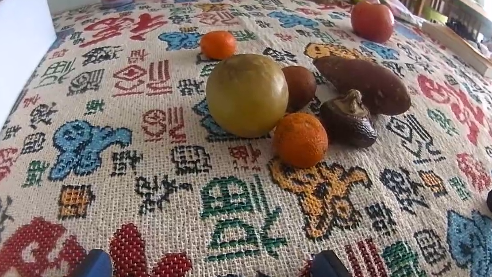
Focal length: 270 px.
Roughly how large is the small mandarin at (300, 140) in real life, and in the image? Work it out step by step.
Actual size ≈ 3.3 cm
Opposite edges: (300, 111), (300, 169)
Apparent size = 169 − 111 = 58 px
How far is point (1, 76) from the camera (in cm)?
18.3
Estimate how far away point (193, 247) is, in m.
0.122
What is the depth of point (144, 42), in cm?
27.5
